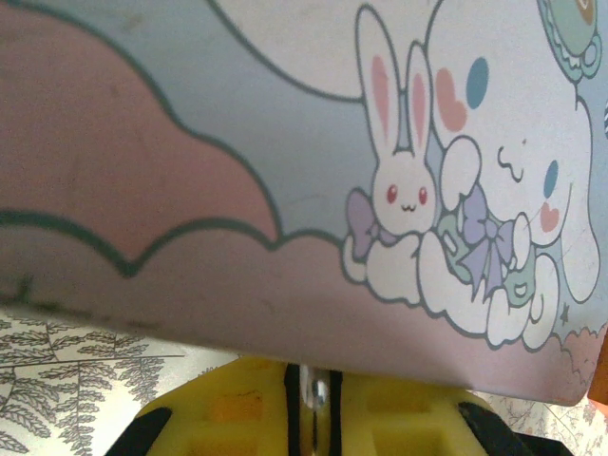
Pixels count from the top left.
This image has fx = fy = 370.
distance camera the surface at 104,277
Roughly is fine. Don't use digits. four centimetres
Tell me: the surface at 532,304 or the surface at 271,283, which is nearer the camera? the surface at 271,283
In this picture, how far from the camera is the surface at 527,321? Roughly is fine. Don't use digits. nine centimetres
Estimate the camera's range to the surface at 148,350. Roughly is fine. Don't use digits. eleven centimetres
